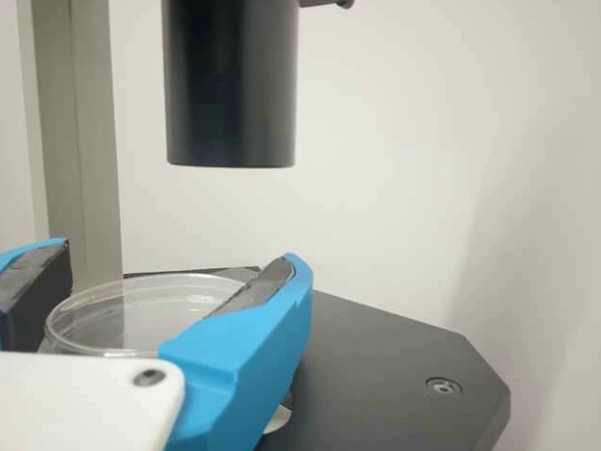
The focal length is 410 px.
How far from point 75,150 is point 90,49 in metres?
0.048

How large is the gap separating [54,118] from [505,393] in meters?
0.218

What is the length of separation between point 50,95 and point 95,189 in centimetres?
4.6

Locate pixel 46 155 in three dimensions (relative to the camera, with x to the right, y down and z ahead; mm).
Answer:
(-115, -32, 190)

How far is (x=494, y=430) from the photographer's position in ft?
0.448

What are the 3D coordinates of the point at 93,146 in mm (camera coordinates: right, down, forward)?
(-101, -39, 206)

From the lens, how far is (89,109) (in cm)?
20.0

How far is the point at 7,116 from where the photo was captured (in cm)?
67.7

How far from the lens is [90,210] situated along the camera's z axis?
21.0cm

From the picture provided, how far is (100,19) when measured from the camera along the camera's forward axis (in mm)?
197

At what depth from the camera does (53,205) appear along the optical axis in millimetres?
198

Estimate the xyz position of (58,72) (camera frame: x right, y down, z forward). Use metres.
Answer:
(-0.109, -0.069, 0.189)

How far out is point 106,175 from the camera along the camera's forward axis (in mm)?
212

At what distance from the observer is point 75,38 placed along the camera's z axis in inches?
7.53

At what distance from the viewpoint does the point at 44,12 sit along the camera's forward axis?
0.181 meters
